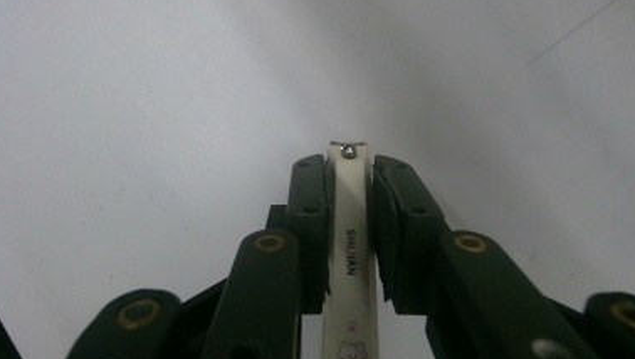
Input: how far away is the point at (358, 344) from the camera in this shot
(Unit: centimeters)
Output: 8.3 cm
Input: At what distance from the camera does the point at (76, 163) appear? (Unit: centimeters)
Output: 13.8 cm
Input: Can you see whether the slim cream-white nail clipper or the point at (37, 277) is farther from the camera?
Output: The point at (37, 277)
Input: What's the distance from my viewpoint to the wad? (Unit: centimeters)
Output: This photo doesn't show any wad.
